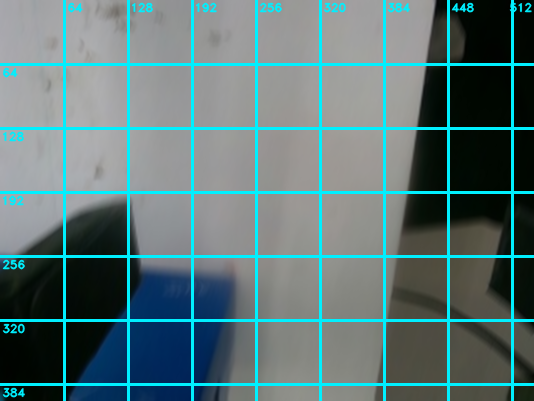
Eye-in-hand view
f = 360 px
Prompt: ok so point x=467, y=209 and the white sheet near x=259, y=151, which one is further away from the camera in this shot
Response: point x=467, y=209

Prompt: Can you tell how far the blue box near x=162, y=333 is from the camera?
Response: 235 millimetres

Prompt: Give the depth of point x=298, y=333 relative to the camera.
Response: 332 millimetres

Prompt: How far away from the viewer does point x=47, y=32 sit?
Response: 279 millimetres

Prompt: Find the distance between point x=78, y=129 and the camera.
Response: 296 millimetres

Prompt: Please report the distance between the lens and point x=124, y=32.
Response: 277 millimetres

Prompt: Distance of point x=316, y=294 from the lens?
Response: 322 millimetres

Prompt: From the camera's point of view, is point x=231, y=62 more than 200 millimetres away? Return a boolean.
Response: true

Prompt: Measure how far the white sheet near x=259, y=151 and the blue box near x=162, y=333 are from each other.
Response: 151 millimetres

